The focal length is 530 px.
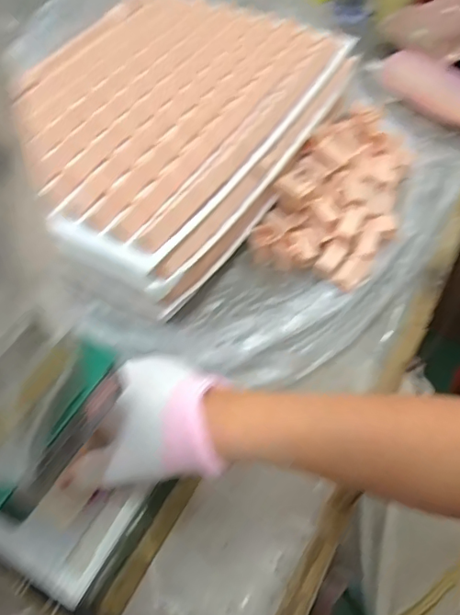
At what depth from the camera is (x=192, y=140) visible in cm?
51.3

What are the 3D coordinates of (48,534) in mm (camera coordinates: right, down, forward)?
(-125, 156, 365)

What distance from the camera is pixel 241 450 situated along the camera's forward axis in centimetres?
32.6

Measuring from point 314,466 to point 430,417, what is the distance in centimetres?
7.9

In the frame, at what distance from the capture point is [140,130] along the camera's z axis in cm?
52.4

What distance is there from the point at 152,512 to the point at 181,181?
291mm

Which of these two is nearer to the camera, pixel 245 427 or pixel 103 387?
pixel 103 387

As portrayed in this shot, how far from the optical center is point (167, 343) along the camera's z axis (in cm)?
48.2

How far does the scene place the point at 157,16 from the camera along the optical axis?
659 millimetres

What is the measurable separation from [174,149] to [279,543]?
359mm

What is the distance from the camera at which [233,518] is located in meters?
0.410

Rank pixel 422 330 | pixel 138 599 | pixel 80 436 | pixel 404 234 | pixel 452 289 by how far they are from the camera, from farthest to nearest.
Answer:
pixel 452 289 > pixel 404 234 > pixel 422 330 > pixel 138 599 > pixel 80 436

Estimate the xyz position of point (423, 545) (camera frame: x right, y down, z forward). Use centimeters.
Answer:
(17.9, 22.0, 48.6)

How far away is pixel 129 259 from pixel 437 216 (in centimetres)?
32.6

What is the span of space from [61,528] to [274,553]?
6.22 inches

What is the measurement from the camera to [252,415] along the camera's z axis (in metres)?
0.334

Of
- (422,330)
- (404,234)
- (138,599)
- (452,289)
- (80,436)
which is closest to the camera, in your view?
(80,436)

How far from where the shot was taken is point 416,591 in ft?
1.566

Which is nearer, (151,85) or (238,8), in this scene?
(151,85)

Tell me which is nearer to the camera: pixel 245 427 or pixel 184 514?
pixel 245 427

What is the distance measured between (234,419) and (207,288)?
0.745ft

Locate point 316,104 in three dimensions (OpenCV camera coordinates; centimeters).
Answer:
(9.5, -22.3, 58.1)

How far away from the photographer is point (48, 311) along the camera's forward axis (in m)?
0.446
